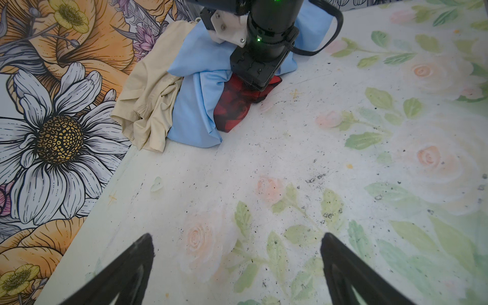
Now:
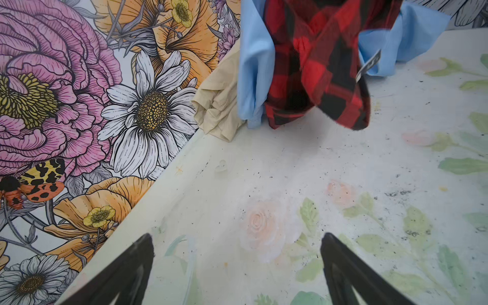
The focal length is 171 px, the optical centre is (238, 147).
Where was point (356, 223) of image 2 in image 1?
[283, 217]
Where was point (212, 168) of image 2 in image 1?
[148, 188]
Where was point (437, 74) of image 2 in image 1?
[340, 54]
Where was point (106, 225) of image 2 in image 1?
[30, 287]
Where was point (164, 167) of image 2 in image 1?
[96, 197]
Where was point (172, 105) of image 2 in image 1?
[88, 126]
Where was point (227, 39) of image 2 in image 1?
[145, 40]
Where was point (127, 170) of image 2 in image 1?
[43, 216]
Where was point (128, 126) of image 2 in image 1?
[27, 166]
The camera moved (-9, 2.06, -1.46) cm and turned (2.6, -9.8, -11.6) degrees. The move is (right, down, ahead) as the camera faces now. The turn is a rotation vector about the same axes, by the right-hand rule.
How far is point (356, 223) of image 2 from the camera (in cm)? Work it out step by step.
In image 1: (283, 217)
Lens distortion: small
With the camera's turn undone = (283, 217) rotated by (-2.6, 9.8, 11.6) degrees = (300, 242)
Parallax in x = 300 − 356 = -56 px
Pixels from centre = 300 − 238 = 62 px
Depth = (focal length × move right − pixels from centre × move ahead) ÷ parallax = (171 × (-9) − 62 × (-1.46)) ÷ (-56) = (-1539 − (-90.52)) ÷ (-56) = -1448.48 ÷ (-56) = 25.9 cm
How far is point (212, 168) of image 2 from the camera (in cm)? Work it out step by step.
In image 1: (148, 188)
Lens distortion: small
With the camera's turn undone = (148, 188) rotated by (-2.6, 9.8, 11.6) degrees = (175, 178)
Parallax in x = 175 − 212 = -37 px
Pixels from centre = 175 − 238 = -63 px
Depth = (focal length × move right − pixels from centre × move ahead) ÷ parallax = (171 × (-9) − (-63) × (-1.46)) ÷ (-37) = (-1539 − 91.98) ÷ (-37) = -1630.98 ÷ (-37) = 44.1 cm
